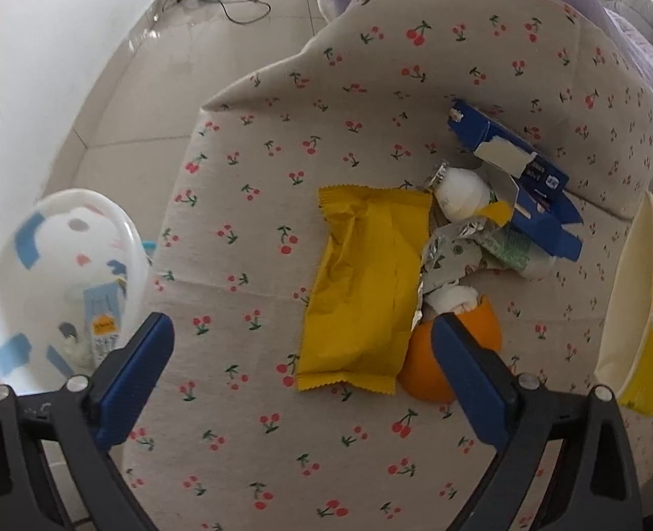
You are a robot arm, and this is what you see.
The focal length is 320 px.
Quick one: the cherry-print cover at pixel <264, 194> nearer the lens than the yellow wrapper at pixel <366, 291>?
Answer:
No.
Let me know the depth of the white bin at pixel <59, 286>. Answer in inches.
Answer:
~9.7 inches.
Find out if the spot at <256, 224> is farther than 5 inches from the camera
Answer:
Yes.
